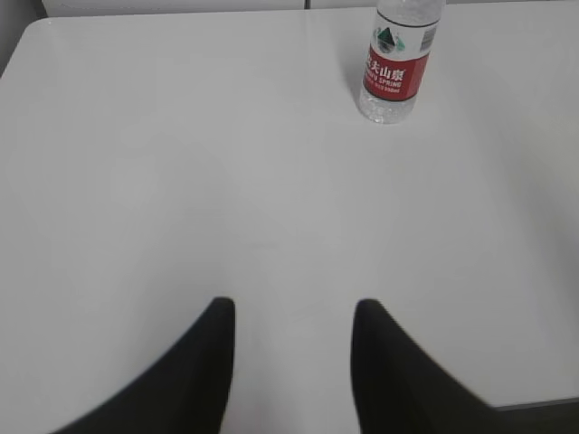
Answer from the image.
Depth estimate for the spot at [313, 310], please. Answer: 35.6 centimetres
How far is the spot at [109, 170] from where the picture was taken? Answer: 45.2 centimetres
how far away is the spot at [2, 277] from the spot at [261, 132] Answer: 27.6 centimetres
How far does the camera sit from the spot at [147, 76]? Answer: 55.6 centimetres
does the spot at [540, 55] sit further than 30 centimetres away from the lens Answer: yes
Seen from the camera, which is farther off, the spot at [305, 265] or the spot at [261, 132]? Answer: the spot at [261, 132]
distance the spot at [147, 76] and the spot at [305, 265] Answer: 33.2 centimetres
